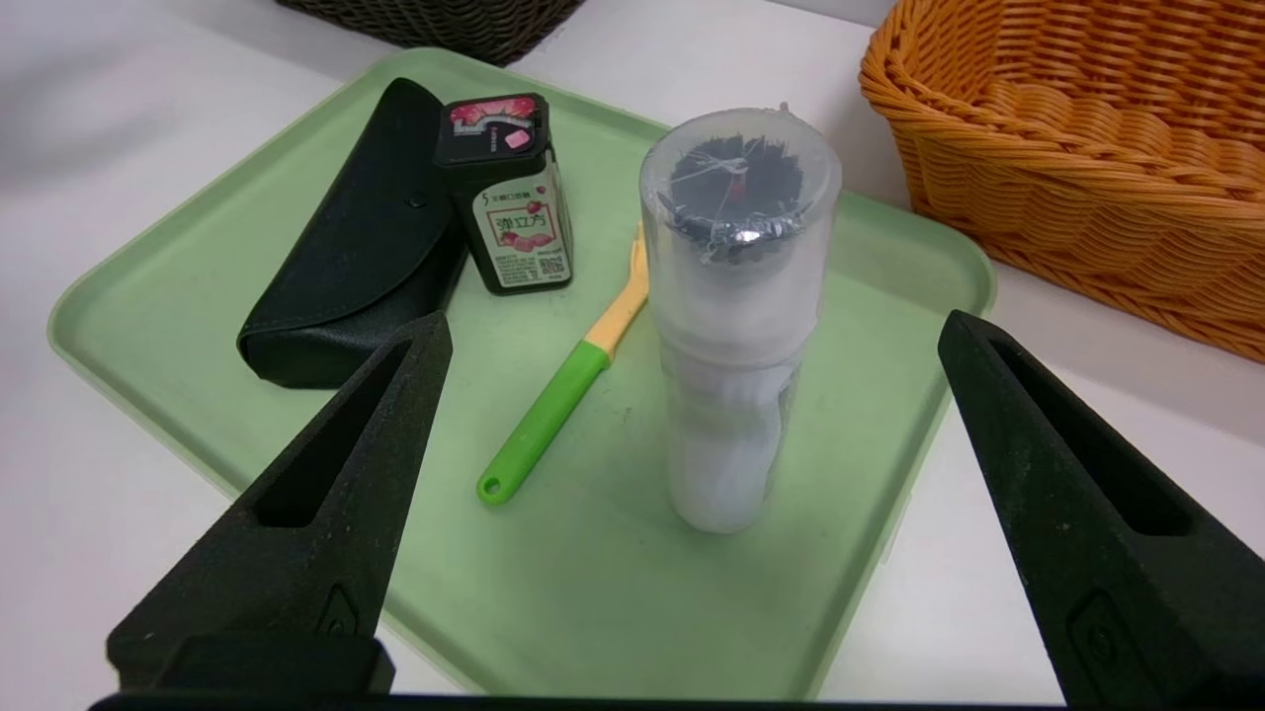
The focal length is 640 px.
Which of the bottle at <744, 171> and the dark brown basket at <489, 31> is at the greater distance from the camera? The dark brown basket
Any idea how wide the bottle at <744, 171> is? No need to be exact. Around 0.03 metres
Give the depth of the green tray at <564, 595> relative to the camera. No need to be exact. Around 0.23 metres
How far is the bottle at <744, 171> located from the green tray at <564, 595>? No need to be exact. Around 0.17 metres
